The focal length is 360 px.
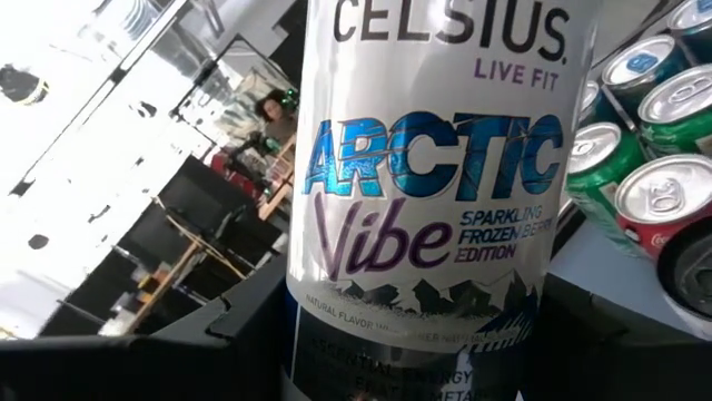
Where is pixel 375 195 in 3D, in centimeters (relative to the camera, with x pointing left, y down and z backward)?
(-0.3, -0.1, -6.4)

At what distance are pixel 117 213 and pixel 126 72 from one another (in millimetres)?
1112

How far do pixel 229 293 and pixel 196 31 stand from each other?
3.420 metres

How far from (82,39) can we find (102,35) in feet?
0.482

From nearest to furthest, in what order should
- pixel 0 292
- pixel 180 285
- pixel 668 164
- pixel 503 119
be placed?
pixel 503 119
pixel 668 164
pixel 180 285
pixel 0 292

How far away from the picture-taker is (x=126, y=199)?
2825 mm

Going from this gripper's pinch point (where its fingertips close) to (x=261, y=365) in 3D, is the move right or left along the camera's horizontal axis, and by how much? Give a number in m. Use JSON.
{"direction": "left", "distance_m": 0.030}

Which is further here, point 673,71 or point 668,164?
point 673,71

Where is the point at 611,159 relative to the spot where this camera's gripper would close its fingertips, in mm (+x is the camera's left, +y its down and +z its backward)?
(-177, -51, -155)

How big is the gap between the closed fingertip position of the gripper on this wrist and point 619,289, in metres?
0.385

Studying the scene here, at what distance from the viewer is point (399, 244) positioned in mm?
64

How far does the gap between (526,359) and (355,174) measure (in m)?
0.056

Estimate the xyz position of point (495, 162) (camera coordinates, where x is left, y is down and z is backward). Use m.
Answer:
(-0.023, -0.007, -0.062)

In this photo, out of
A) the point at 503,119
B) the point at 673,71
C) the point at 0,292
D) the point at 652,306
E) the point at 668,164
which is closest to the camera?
the point at 503,119

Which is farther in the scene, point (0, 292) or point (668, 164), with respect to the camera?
point (0, 292)

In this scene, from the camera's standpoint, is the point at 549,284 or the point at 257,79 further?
the point at 257,79

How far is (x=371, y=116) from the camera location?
2.51 inches

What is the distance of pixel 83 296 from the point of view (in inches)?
69.81

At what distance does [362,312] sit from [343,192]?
2.2 cm

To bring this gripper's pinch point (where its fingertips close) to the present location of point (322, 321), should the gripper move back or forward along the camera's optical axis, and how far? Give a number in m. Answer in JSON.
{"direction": "back", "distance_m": 0.040}

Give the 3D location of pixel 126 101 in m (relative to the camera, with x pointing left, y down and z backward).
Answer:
(1.856, -0.808, -2.842)

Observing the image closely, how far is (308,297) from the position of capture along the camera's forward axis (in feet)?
0.234

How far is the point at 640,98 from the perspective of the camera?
280mm

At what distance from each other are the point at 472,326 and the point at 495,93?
0.041 meters

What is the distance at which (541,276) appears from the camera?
72 mm

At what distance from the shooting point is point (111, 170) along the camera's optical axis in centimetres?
281.8

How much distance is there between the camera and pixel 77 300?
176.9 centimetres
